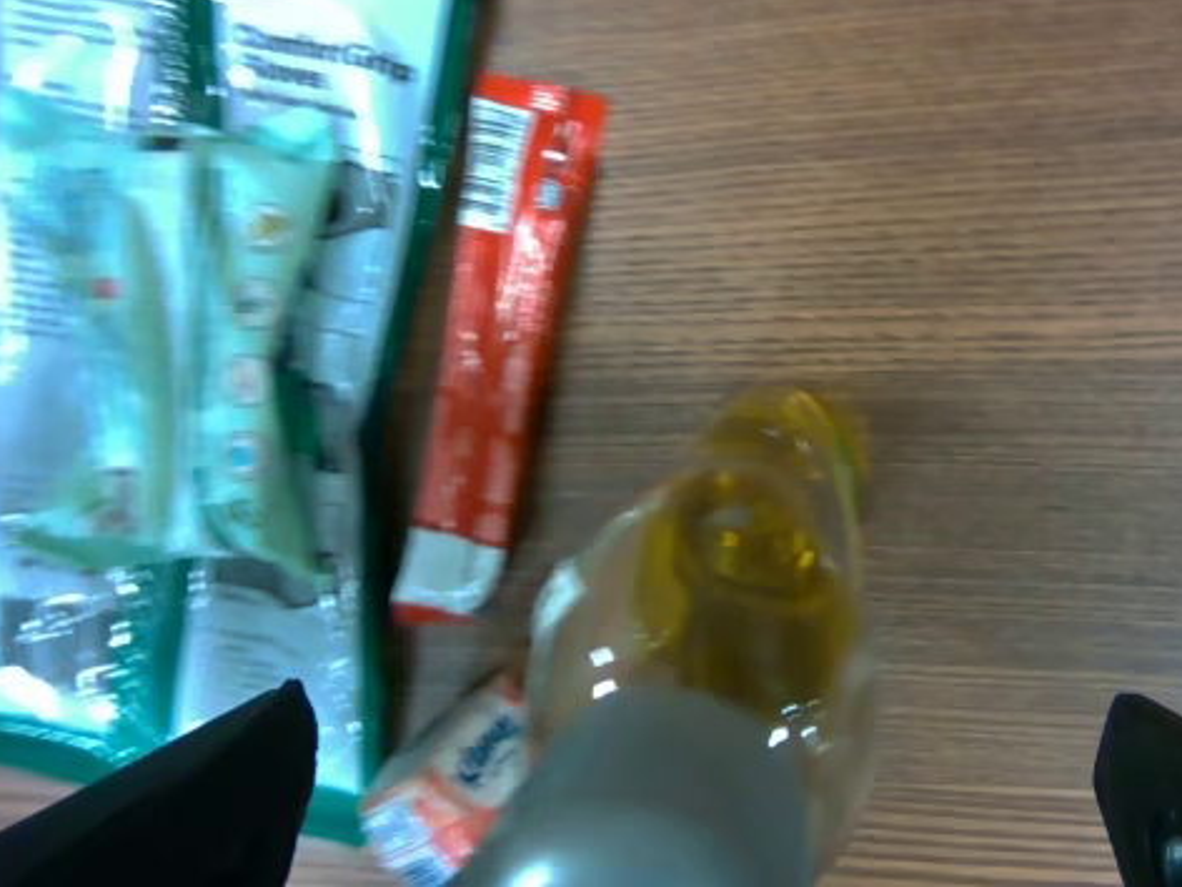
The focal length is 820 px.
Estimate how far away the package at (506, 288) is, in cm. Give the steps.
Actual size ≈ 14.7 cm
Endpoints: (449, 620), (542, 84)
Size in pixels = √((542 - 449)² + (620 - 84)²) = 544 px
Depth = focal length × actual size / size in pixels = 820 × 14.7 / 544 = 22.2 cm
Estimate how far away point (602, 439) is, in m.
0.23
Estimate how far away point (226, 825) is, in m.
0.08
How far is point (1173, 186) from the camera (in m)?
0.19
